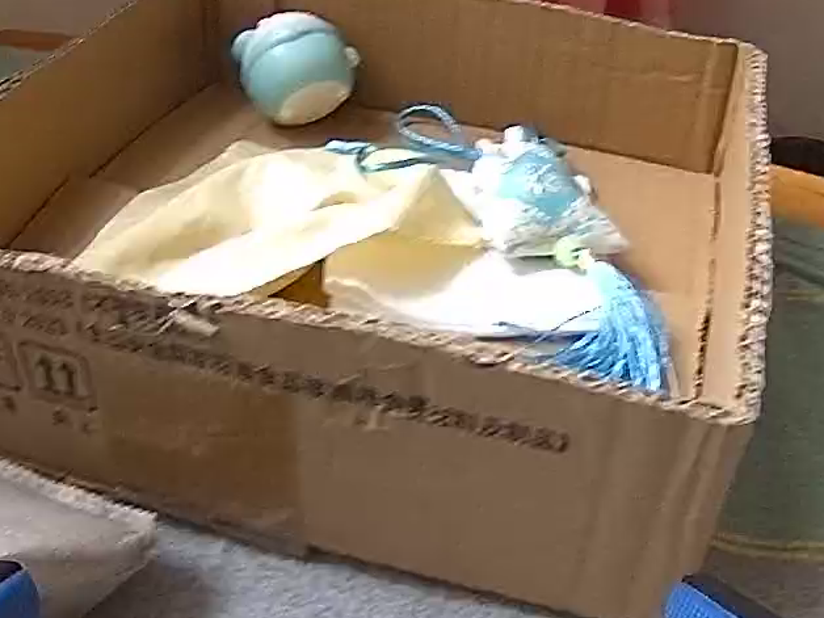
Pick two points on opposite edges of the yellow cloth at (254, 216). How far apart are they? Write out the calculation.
Physical span: about 12.8 cm
Edge pixels: (78, 256), (441, 175)
Span in pixels = sqrt((441 - 78)^2 + (256 - 175)^2) = 372 px
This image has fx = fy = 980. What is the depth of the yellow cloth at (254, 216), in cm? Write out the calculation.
Depth = focal length * physical span / span in pixels = 980 * 12.8 / 372 = 33.7 cm
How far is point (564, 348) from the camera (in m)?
0.294
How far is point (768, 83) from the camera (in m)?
1.131
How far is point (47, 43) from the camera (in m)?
0.529
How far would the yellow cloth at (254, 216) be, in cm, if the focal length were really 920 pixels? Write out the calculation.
Depth = focal length * physical span / span in pixels = 920 * 12.8 / 372 = 31.7 cm
